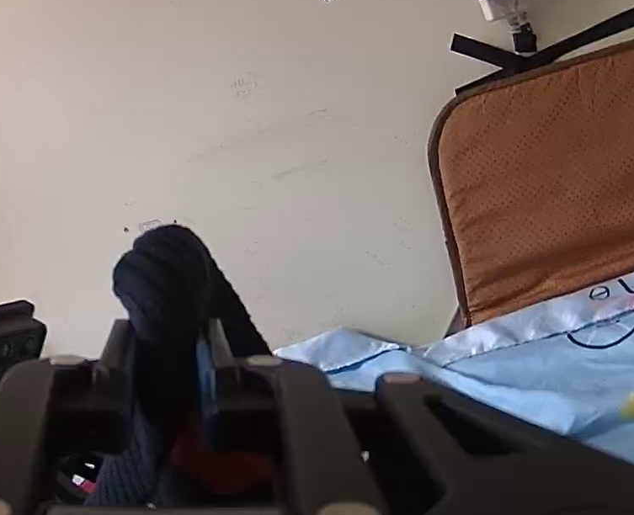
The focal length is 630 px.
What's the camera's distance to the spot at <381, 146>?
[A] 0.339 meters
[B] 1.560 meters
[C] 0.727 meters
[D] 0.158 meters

C

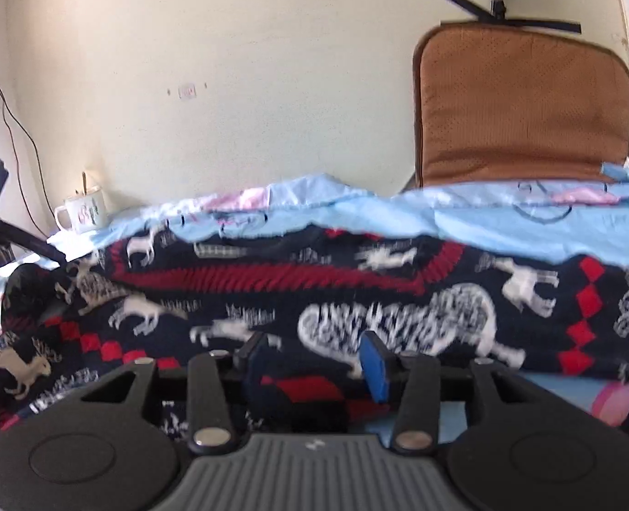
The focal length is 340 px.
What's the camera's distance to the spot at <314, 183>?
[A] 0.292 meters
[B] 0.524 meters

B

